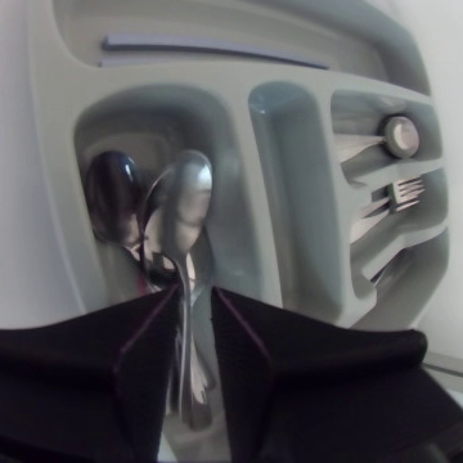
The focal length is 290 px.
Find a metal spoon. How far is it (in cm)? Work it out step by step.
Position in the image: (112, 175)
Opposite edges: (110, 241), (116, 150)
Apparent size = √((116 - 110)² + (241 - 150)²) = 91 px
Actual size ≈ 3.3 cm
Depth = focal length × actual size / apparent size = 290 × 3.3 / 91 = 10.5 cm
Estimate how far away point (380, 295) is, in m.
0.230
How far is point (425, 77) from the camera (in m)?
0.217
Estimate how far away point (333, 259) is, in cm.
13.8
